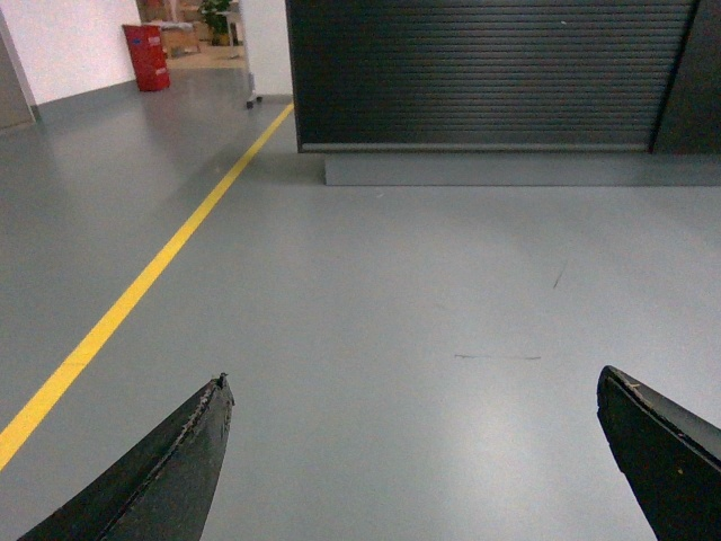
<question>distance camera the checkout at pixel (486, 74)
Roughly is fine. Reply in plain English.</question>
<answer>Estimated at 158 centimeters.</answer>
<question>How much distance separates the camera from point (81, 507)? Roughly is fine. Reply in plain English.</question>
<answer>7 centimeters.</answer>
<question>the depth at point (425, 129)? Roughly is fine. Reply in plain English.</question>
<answer>Around 167 centimeters.</answer>
<question>Let me know the depth of point (143, 523). Roughly is fine. Reply in plain English.</question>
<answer>Its depth is about 7 centimeters.</answer>
<question>Can you tell how far point (679, 34) is from the camera? Roughly is fine. Reply in plain English.</question>
<answer>The camera is 152 centimeters from point (679, 34).</answer>
